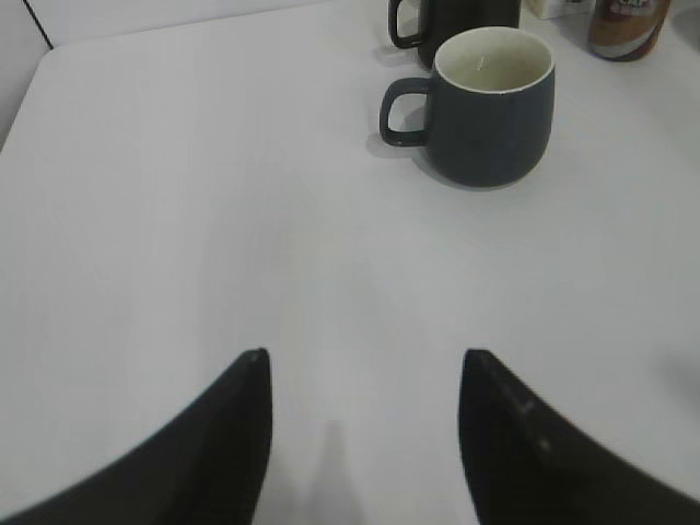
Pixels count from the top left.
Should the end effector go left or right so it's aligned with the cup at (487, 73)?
right
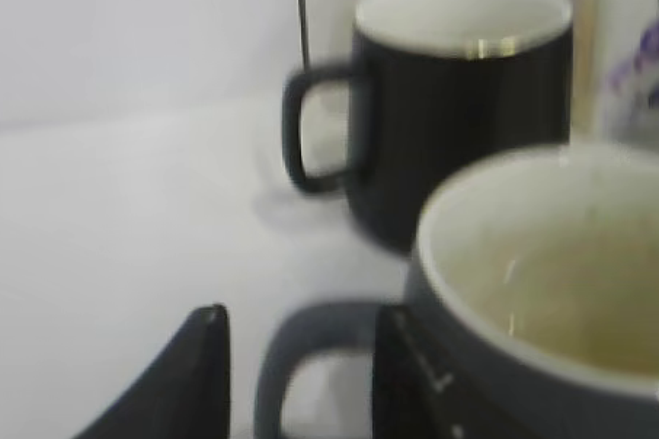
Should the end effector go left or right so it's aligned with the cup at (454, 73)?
right
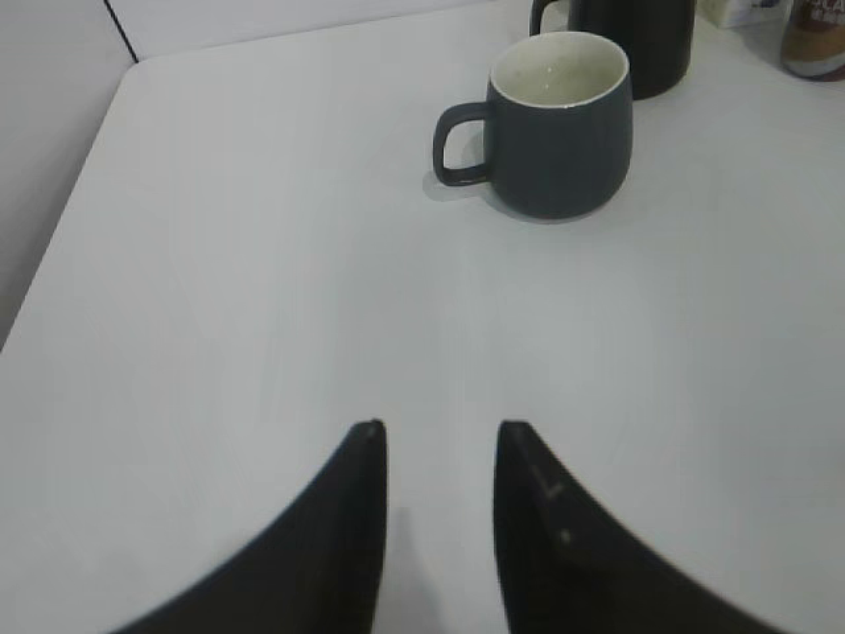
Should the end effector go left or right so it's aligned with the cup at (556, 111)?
right
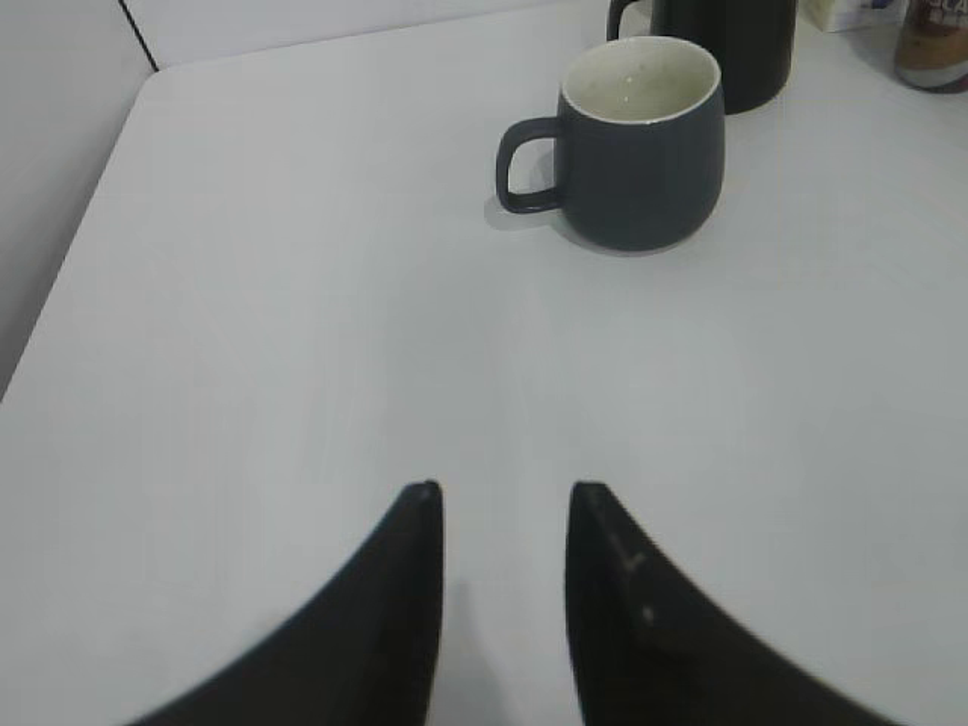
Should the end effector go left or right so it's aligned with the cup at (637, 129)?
right
